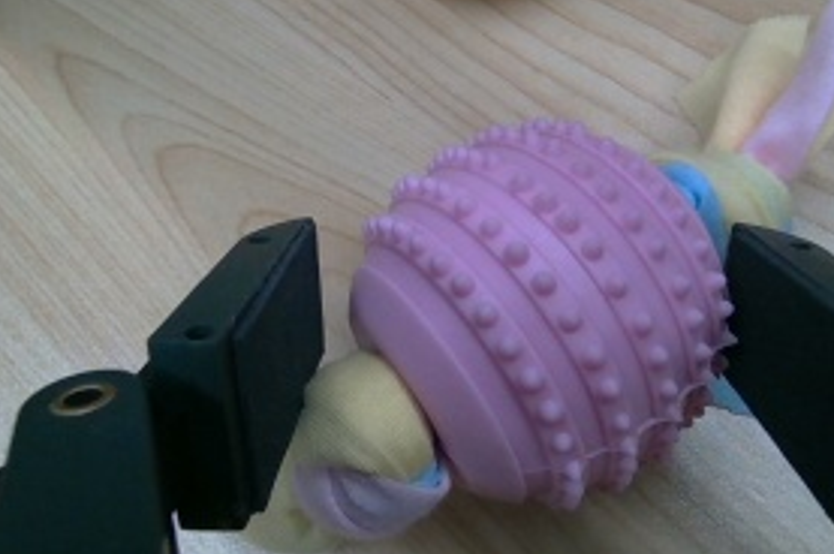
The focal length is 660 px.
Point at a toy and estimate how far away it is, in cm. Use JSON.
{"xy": [540, 299], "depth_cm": 7.1}
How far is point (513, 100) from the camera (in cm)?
15.5
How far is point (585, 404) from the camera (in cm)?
7.3
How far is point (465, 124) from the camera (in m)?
0.15
